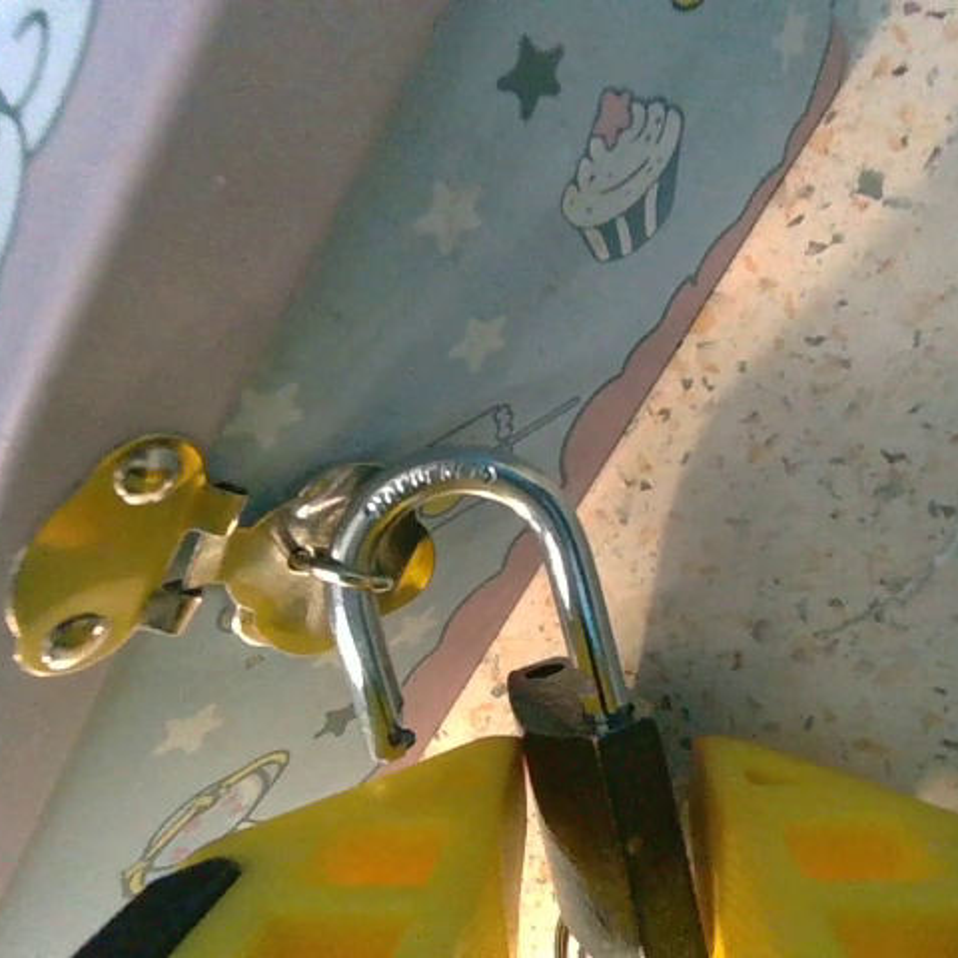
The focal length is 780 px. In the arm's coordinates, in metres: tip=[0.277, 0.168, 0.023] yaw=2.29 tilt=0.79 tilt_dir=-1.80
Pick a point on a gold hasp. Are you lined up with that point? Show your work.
Gold hasp: at (136, 557)
Spot straight below the gripper: (607, 777)
Error right in the picture ≈ -0.021 m
Error up in the picture ≈ 0.024 m
Picture right, in the arm's axes = (cos(yaw), sin(yaw)) = (cos(2.29), sin(2.29)) = (-0.659, 0.752)
Picture up, in the arm's axes = (-sin(yaw), cos(yaw)) = (-0.752, -0.659)
Move = error right × picture right + error up × picture up = -0.021 × (-0.659, 0.752) + 0.024 × (-0.752, -0.659) = (-0.004, -0.032) m
Target = tip + move = (0.277, 0.168) + (-0.004, -0.032) = (0.273, 0.136) m
Length of the move = √((-0.004)² + (-0.032)²) = 0.032 m
Lined up (within 0.02 m)? 0.032 ≥ 0.02, so no
